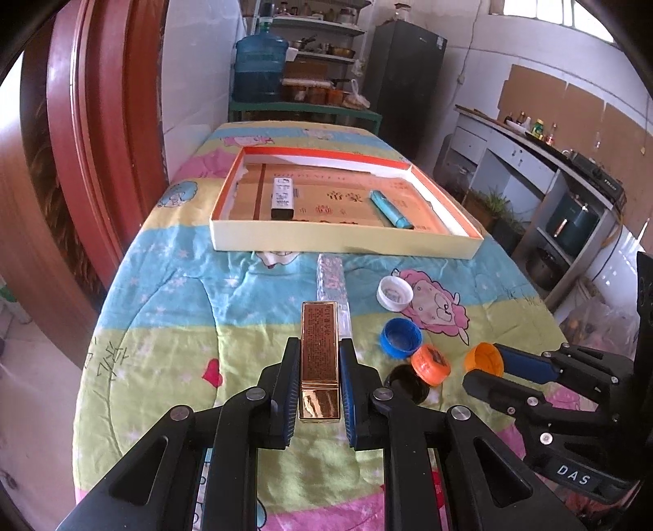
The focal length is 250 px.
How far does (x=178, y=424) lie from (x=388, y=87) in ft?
8.16

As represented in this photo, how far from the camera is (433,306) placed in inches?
8.32

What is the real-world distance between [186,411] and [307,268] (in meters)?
0.17

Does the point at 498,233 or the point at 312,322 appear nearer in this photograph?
the point at 312,322

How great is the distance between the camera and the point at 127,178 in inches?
8.58

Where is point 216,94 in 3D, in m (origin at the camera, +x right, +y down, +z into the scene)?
(-0.345, -0.607, 0.609)

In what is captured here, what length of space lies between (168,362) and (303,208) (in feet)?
0.72

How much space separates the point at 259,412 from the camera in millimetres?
74

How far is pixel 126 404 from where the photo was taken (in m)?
0.11

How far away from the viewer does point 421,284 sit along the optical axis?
8.92 inches

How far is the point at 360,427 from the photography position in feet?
0.23

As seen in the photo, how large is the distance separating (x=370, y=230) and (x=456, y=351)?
5.15 inches

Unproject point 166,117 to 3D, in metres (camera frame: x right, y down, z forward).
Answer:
(-0.228, -0.239, 0.261)

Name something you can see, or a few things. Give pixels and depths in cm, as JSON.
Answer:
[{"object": "shallow cream tray", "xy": [347, 243], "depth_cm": 23.4}, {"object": "white-and-black box", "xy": [282, 195], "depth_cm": 27.7}, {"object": "dark label", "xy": [435, 357], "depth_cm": 15.4}, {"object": "blue cap", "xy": [400, 337], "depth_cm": 17.9}, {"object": "black cap", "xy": [405, 383], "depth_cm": 14.8}, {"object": "long gold box", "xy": [320, 355], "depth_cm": 11.4}]

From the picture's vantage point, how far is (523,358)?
123 mm

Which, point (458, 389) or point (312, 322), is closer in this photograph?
point (312, 322)

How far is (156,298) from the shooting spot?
171mm

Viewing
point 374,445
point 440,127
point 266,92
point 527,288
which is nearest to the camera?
point 374,445
